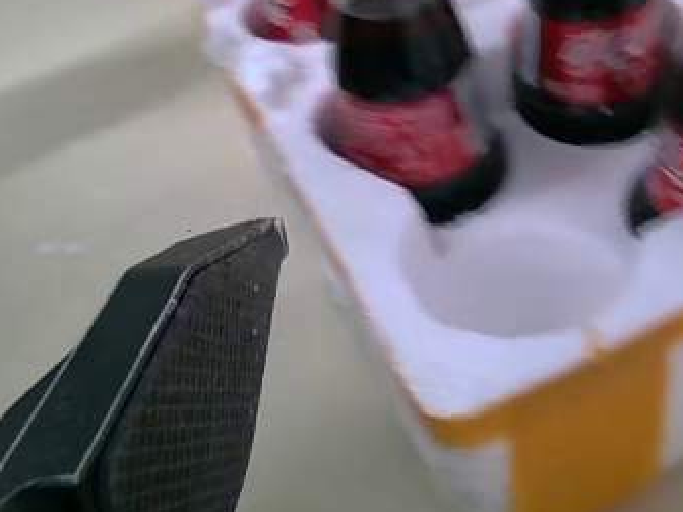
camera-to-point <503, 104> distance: 29.3 cm
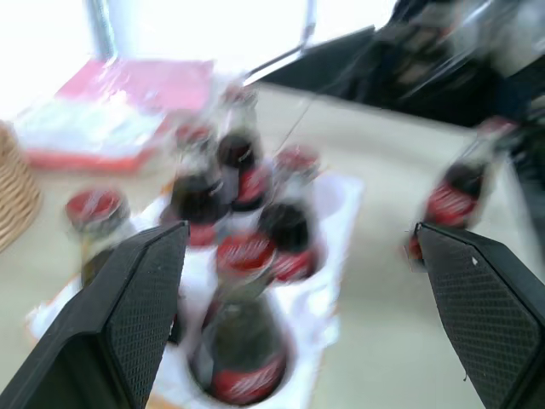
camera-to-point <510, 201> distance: 51.7 cm
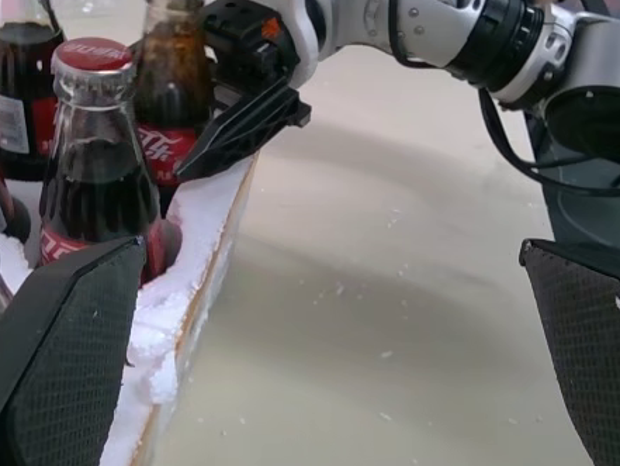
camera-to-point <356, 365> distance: 33.9 cm
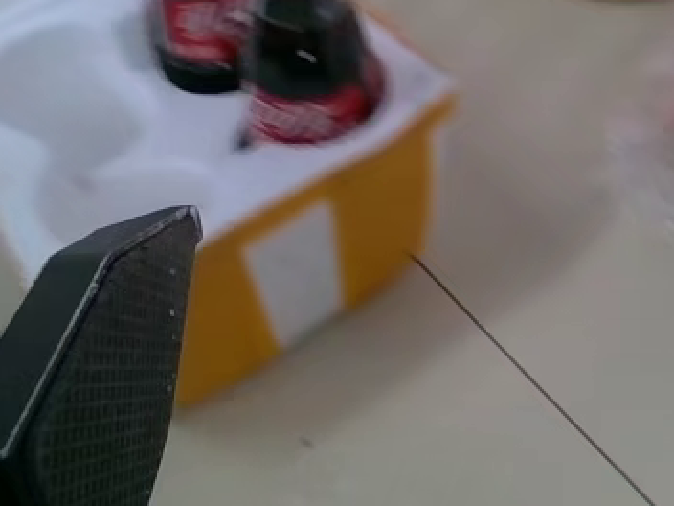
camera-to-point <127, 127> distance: 32.0 cm
